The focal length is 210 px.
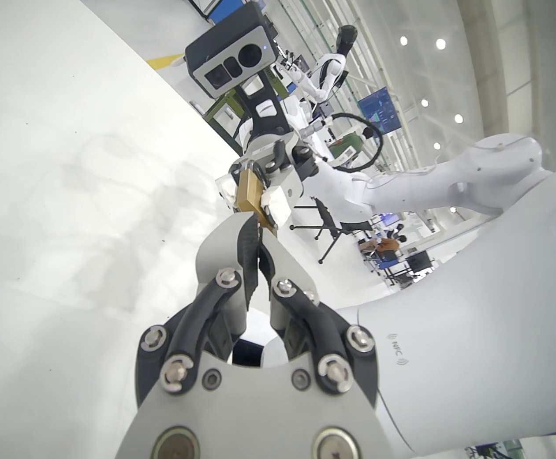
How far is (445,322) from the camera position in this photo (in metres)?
0.257

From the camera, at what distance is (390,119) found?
466.6 cm

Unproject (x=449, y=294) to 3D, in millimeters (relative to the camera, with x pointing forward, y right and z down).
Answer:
(273, 220, 83)

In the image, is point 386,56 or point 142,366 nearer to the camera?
point 142,366

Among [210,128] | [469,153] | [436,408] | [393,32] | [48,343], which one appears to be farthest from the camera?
[393,32]

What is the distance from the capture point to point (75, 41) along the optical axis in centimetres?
29.2

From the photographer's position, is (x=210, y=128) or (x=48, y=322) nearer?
(x=48, y=322)

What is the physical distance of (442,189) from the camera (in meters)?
0.427

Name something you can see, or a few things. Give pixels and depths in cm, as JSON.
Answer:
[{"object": "key", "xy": [267, 223], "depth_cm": 13.3}, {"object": "lock", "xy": [249, 192], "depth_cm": 12.7}]

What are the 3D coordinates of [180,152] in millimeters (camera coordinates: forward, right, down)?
(403, -191, -153)

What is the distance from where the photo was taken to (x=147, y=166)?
311mm

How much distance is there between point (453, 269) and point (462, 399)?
15.5 cm

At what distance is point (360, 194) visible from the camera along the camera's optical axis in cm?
51.1

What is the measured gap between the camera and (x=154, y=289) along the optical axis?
0.231 metres

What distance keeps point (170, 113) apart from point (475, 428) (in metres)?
0.697

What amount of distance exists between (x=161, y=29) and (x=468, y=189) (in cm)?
341.5

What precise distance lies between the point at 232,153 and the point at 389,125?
5.296 metres

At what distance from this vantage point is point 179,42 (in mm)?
2526
